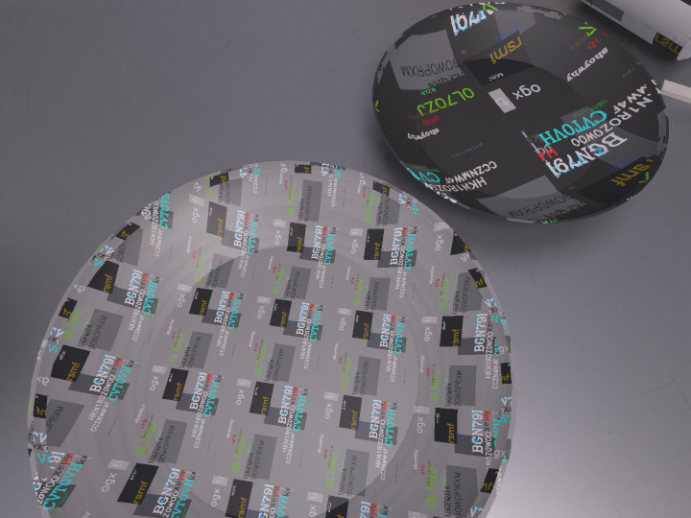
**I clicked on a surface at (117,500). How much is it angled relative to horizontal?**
35 degrees.

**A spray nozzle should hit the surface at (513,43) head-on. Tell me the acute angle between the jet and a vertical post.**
33 degrees.

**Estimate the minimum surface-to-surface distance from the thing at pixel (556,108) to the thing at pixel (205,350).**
1.6 cm.

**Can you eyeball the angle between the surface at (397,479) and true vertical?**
59 degrees.

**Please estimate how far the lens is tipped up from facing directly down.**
25 degrees.

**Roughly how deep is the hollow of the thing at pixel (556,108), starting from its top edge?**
2.5 cm.

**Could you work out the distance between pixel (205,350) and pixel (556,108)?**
31.3 cm.

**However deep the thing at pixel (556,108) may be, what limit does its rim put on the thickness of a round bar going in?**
20.4 cm.

